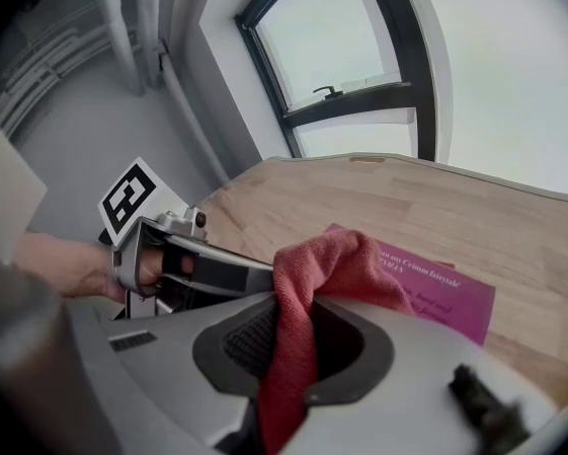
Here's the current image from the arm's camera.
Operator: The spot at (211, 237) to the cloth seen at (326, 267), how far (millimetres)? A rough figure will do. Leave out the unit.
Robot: 408
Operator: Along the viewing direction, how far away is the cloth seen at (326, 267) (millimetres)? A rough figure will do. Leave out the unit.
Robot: 106
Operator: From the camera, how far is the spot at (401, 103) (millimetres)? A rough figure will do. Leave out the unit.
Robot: 408
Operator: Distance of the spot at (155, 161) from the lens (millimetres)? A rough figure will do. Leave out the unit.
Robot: 1351
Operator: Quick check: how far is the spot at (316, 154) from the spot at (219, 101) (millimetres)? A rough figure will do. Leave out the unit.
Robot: 875
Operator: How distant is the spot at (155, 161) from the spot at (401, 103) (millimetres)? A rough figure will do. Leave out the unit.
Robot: 2155
